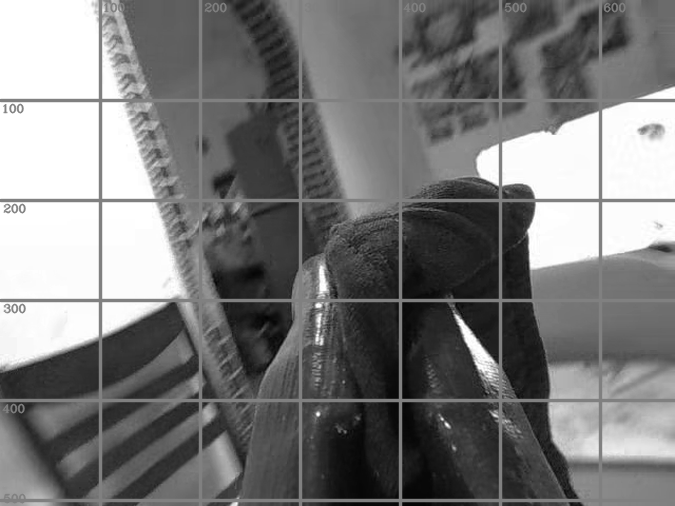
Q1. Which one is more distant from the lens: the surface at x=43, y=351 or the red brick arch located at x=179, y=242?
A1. The red brick arch located at x=179, y=242

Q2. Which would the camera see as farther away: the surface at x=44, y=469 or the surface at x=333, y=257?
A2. The surface at x=44, y=469

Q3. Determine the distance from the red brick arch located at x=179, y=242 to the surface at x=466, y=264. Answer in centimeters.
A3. 113.2 centimeters

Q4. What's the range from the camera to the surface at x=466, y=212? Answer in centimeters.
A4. 8.5 centimeters

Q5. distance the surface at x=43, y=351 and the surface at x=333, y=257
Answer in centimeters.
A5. 99.6 centimeters

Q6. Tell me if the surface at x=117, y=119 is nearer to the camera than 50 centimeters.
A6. No

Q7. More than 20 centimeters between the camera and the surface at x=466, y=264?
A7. No

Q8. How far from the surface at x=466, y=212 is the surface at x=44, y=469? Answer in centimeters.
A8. 97.4 centimeters

